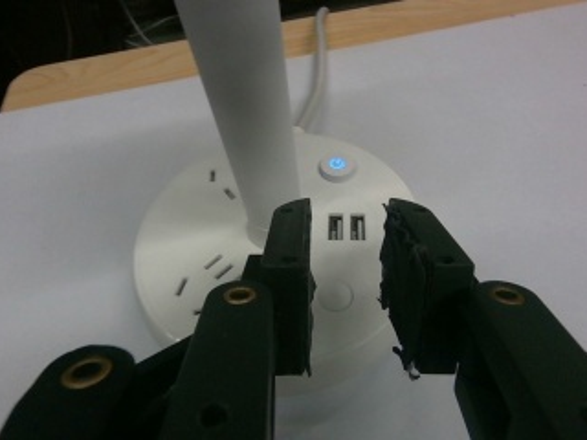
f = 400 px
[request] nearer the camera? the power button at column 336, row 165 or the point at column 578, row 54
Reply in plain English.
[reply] The power button at column 336, row 165.
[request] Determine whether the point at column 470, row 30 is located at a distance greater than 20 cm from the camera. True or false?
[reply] true
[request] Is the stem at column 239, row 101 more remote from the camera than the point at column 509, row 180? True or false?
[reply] false
